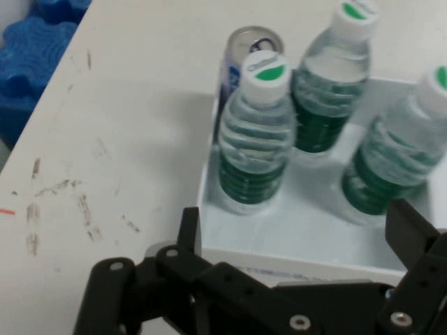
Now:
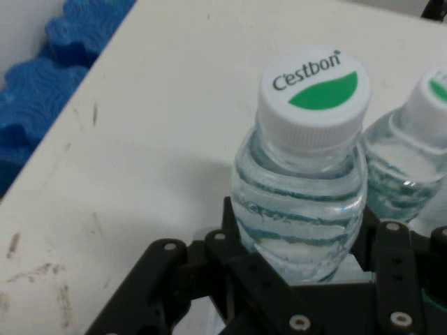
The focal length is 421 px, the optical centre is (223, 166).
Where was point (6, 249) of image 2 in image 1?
[31, 171]
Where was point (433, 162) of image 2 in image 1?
[355, 66]
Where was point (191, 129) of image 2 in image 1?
[173, 69]
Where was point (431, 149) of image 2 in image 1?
[352, 56]
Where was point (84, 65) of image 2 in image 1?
[72, 20]
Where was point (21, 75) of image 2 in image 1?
[17, 32]
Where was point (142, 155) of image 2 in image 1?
[133, 93]
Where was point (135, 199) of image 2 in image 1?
[132, 128]
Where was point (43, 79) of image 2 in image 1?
[38, 34]
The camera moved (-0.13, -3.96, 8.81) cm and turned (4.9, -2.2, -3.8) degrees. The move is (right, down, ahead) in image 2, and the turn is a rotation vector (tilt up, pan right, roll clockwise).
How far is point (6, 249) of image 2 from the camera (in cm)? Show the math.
In image 1: (31, 171)
Lens distortion: small
Without the rotation = (31, 171) rotated by (-4.9, 2.2, 3.8) degrees = (48, 195)
Disparity in y = 195 - 249 = -54 px
Pixels from centre = 195 - 166 = 29 px
Depth = (focal length · move down - pixels from centre · move ahead) / disparity = (421 · (-3.96) - 29 · 8.81) / (-54) = (-1667.16 - 255.49) / (-54) = -1922.65 / (-54) = 35.6 cm
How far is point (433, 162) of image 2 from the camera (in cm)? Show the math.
In image 1: (355, 66)
Lens distortion: small
Without the rotation = (355, 66) rotated by (-4.9, 2.2, 3.8) degrees = (376, 112)
Disparity in x = 376 - 433 = -57 px
Pixels from centre = 376 - 223 = 153 px
Depth = (focal length · move right - pixels from centre · move ahead) / disparity = (421 · (-0.13) - 153 · 8.81) / (-57) = (-54.73 - 1347.93) / (-57) = -1402.66 / (-57) = 24.6 cm
